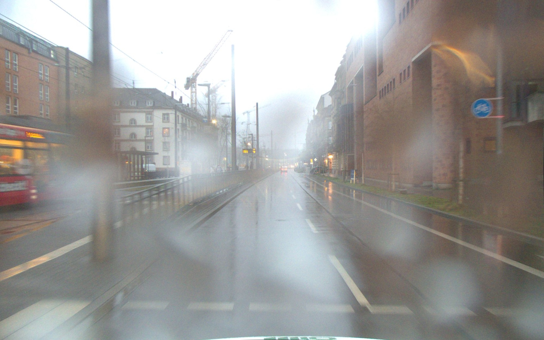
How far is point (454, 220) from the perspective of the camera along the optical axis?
49.6 ft

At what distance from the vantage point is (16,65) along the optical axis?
198 ft

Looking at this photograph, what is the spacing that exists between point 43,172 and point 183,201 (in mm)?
7424

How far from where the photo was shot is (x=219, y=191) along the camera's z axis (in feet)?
67.8

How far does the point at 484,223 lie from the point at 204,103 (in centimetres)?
1180

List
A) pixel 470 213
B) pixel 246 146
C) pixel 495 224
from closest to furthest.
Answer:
pixel 495 224 < pixel 470 213 < pixel 246 146

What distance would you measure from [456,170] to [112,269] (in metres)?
29.6

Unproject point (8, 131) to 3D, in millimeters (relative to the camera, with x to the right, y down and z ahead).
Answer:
(-9365, -1202, 15963)

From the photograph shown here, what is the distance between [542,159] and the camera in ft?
96.5

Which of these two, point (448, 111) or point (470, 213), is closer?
point (470, 213)

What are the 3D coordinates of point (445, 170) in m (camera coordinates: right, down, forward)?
(10.27, 0.18, 27.78)

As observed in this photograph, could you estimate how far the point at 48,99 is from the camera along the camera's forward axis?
6790 cm

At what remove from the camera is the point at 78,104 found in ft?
249

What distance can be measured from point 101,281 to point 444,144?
2195 cm

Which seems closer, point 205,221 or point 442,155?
point 205,221

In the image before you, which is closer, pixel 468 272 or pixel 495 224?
pixel 468 272

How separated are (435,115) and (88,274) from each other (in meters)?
25.3

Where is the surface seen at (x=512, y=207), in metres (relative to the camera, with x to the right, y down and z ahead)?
(7.52, 1.23, 14.57)

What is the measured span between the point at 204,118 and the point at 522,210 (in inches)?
504

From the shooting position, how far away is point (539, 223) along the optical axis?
13.2 meters

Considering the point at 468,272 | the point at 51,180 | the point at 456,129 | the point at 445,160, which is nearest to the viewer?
the point at 468,272

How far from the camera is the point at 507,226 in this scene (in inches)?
498

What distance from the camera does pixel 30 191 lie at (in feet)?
53.8
